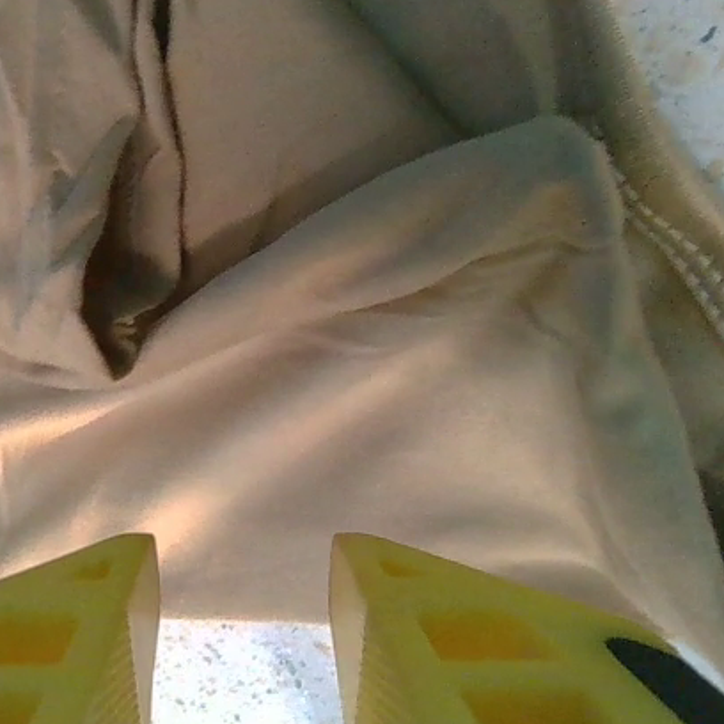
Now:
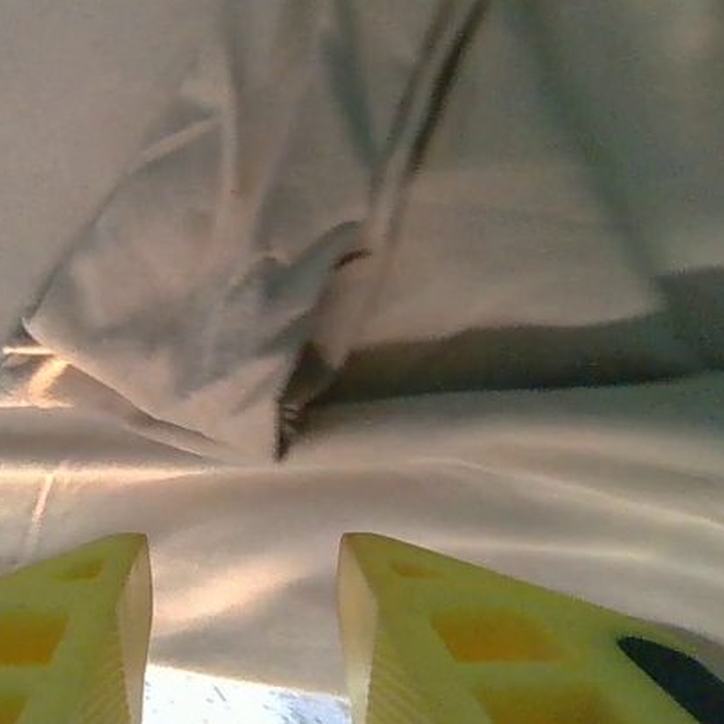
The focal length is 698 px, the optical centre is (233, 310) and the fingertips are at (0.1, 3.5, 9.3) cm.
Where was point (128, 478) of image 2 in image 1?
[53, 431]
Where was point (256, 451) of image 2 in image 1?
[90, 371]
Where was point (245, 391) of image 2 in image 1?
[57, 310]
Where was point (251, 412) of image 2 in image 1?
[66, 330]
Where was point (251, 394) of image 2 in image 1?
[61, 312]
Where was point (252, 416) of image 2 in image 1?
[69, 333]
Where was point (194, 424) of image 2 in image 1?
[40, 356]
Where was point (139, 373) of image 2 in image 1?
out of view
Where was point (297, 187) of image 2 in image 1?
[61, 92]
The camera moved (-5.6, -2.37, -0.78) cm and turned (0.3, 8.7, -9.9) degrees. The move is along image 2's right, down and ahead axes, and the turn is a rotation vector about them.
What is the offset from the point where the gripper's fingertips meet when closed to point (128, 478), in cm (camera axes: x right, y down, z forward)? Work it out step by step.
Match in image 1: (53, 431)
Lens distortion: small
Corrected for the turn = (53, 431) rotated by (-0.3, -8.7, 9.9) degrees = (-85, 397)
Shift in x = -85 - 128 = -213 px
Pixels from centre = -85 - 233 = -318 px
Depth = (focal length · move right - pixels from centre · move ahead) / shift = (698 · (-5.6) - (-318) · (-0.78)) / (-213) = (-3908.8 - 248.04) / (-213) = -4156.84 / (-213) = 19.5 cm
Right of the camera = (x - centre x) · depth / focal length = (128 - 233) · 19.5 / 698 = -2.9 cm
Down from the camera = (y - centre y) · depth / focal length = (478 - 310) · 19.5 / 698 = 4.7 cm
From the fingertips = (right, down, depth) - fingertips = (-2.9, 4.7, 19.5) - (0.1, 3.5, 9.3) = (-3.0, 1.2, 10.2) cm
If I closed now, would that point be between the fingertips? no
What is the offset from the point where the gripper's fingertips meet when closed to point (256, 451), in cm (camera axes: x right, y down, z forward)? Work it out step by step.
Match in image 1: (90, 371)
Lens distortion: small
Corrected for the turn = (90, 371) rotated by (-0.3, -8.7, 9.9) degrees = (-34, 341)
Shift in x = -34 - 256 = -290 px
Pixels from centre = -34 - 233 = -267 px
Depth = (focal length · move right - pixels from centre · move ahead) / shift = (698 · (-5.6) - (-267) · (-0.78)) / (-290) = (-3908.8 - 208.26) / (-290) = -4117.06 / (-290) = 14.2 cm
Right of the camera = (x - centre x) · depth / focal length = (256 - 233) · 14.2 / 698 = 0.5 cm
Down from the camera = (y - centre y) · depth / focal length = (451 - 310) · 14.2 / 698 = 2.9 cm
From the fingertips = (right, down, depth) - fingertips = (0.5, 2.9, 14.2) - (0.1, 3.5, 9.3) = (0.4, -0.6, 4.9) cm
If I closed now, would that point be between the fingertips? no
